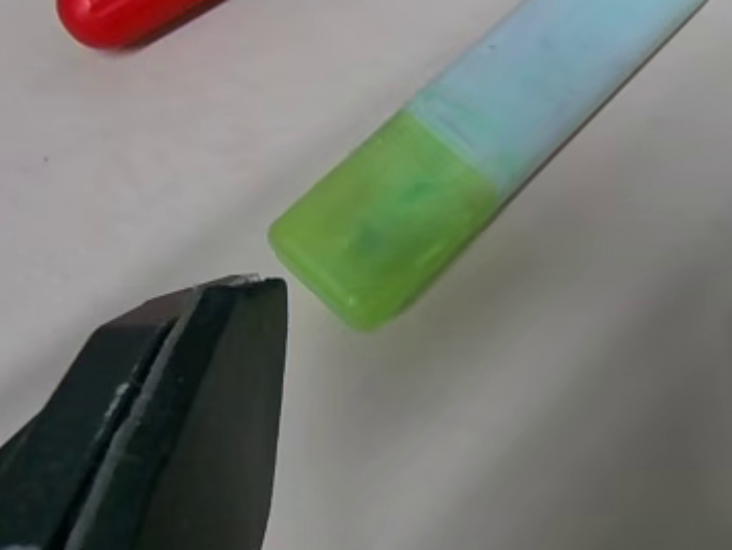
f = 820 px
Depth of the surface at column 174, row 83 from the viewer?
~15.8 cm
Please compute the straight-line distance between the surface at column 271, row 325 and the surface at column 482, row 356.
~4.8 cm
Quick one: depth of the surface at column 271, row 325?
~9.5 cm
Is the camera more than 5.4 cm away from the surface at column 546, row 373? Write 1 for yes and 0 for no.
1
